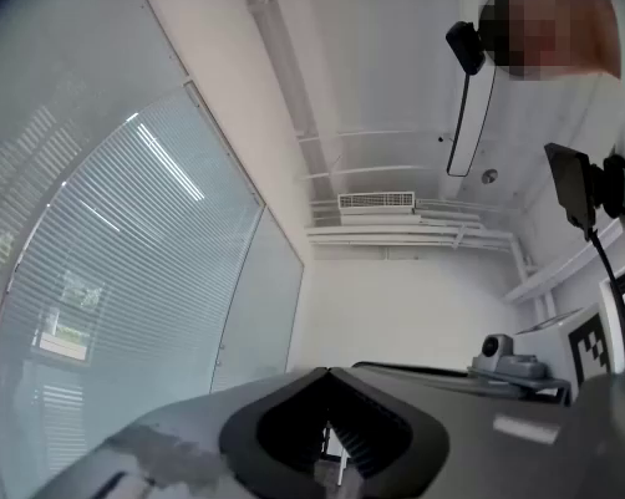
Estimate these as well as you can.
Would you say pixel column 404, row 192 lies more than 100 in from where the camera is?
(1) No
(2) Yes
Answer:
1
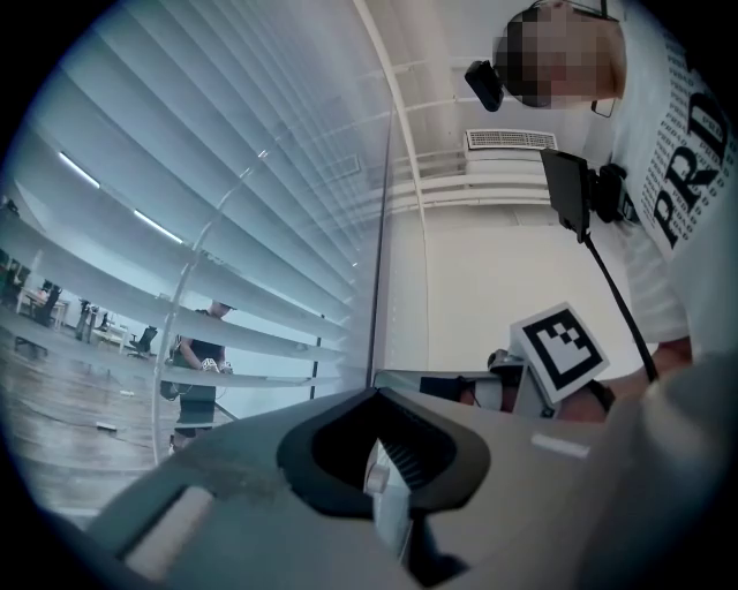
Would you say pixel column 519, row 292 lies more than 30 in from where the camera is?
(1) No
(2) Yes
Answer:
2
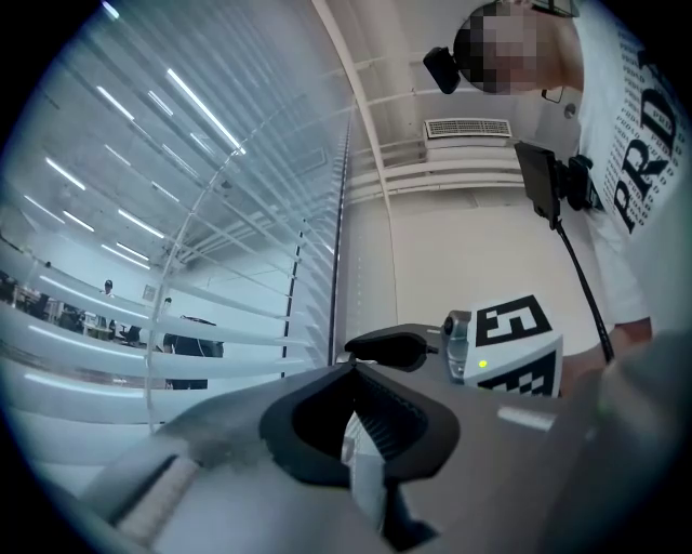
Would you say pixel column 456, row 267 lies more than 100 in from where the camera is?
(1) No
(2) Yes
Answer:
1
